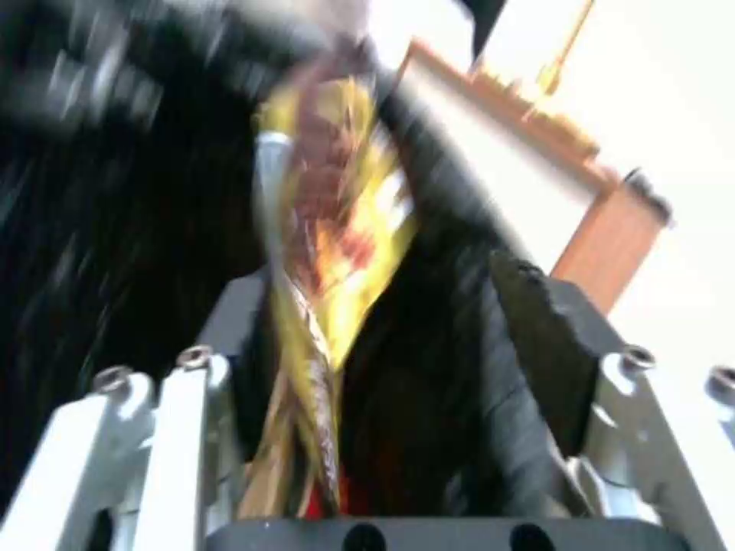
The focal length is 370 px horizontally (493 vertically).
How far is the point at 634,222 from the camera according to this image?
1.752 ft

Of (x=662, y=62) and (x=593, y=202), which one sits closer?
(x=593, y=202)

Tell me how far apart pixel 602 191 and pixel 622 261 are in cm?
22.3

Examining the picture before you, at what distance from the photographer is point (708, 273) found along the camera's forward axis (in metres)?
0.61

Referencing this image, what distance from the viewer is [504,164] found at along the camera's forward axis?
1.657 feet

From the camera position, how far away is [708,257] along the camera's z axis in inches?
23.94

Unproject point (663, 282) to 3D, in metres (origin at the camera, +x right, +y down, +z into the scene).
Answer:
(0.518, 0.007, 0.647)

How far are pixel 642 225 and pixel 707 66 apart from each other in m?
0.26

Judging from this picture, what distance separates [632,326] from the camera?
0.68m

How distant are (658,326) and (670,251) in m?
0.10

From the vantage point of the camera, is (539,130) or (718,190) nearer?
(539,130)

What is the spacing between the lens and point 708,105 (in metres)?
0.62

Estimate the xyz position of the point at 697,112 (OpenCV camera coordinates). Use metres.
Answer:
(0.560, -0.210, 0.627)

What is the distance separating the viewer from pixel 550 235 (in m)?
0.46

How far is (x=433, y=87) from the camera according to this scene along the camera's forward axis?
1.941 ft

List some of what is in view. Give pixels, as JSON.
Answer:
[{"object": "yellow-brown snack wrapper", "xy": [329, 230]}]

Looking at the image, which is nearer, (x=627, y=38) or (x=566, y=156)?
(x=566, y=156)

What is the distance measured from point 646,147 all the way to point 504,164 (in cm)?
37.0
